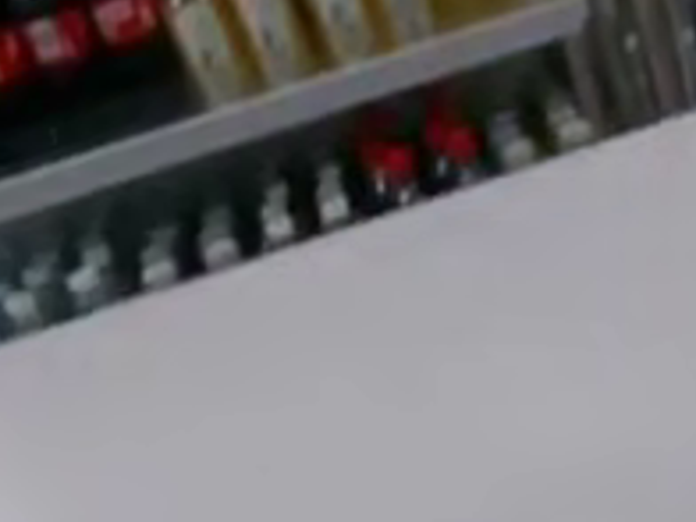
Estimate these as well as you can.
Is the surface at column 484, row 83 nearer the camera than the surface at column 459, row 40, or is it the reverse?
the surface at column 459, row 40
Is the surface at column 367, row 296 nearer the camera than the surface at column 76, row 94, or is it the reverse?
the surface at column 367, row 296
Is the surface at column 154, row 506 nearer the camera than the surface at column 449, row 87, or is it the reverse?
the surface at column 154, row 506
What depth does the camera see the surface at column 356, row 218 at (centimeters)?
134 centimetres
